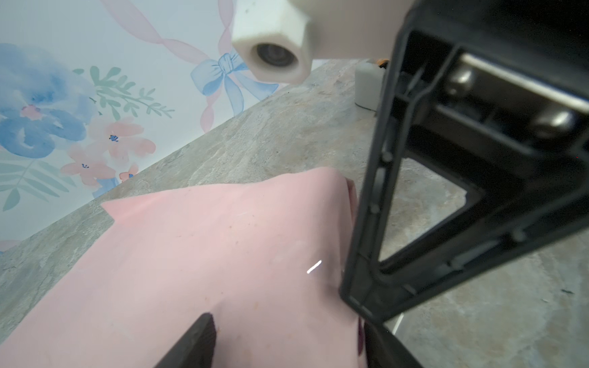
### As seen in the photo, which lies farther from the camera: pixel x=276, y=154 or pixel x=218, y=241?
pixel x=276, y=154

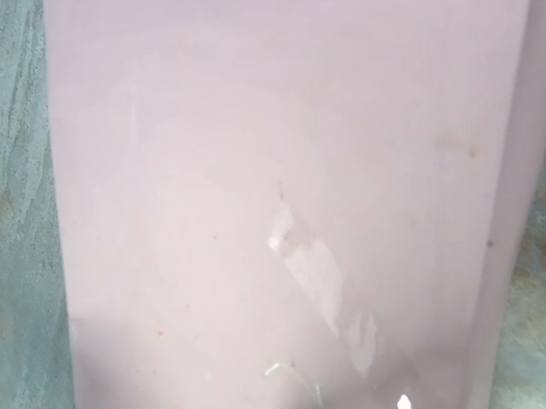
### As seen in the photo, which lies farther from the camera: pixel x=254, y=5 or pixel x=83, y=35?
pixel x=83, y=35

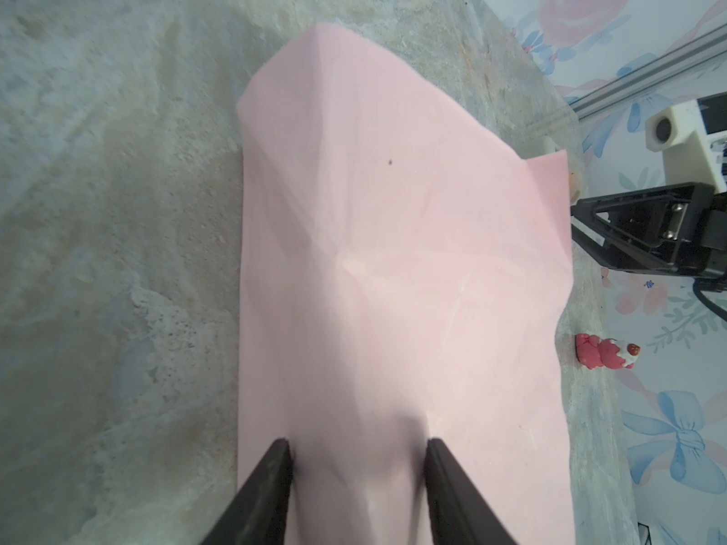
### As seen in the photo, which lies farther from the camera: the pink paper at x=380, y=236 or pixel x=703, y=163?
pixel x=703, y=163

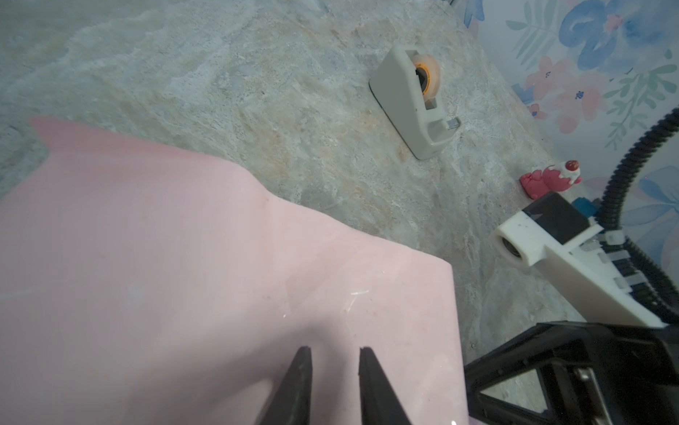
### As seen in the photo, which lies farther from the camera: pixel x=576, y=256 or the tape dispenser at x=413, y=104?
tape dispenser at x=413, y=104

